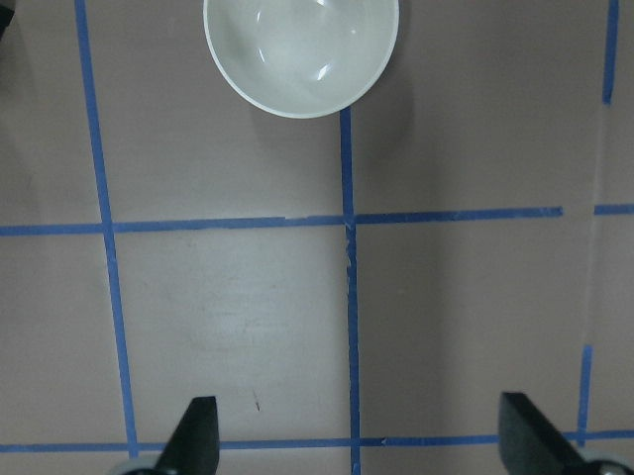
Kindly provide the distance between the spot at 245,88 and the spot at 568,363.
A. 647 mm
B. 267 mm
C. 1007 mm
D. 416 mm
D. 416 mm
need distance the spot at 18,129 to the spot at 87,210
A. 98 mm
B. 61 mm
A. 98 mm
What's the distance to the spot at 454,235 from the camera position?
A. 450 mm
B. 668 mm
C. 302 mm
A. 450 mm
